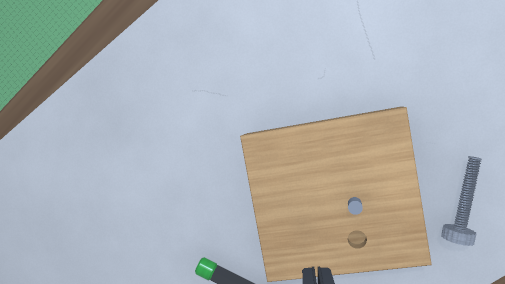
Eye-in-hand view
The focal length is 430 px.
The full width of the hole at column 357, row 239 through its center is 9 mm.
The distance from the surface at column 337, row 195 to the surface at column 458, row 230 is 58 mm.
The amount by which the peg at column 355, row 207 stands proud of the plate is 7 mm.
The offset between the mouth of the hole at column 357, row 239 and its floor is 6 mm.
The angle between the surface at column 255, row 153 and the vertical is 90°.
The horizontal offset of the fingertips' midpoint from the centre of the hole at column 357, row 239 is 25 mm.
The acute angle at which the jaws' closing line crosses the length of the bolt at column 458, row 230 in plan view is 79°.
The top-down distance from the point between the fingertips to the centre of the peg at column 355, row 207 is 14 mm.
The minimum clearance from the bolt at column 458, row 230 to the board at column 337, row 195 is 7 mm.
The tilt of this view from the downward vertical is 13°.
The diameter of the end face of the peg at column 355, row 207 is 6 mm.
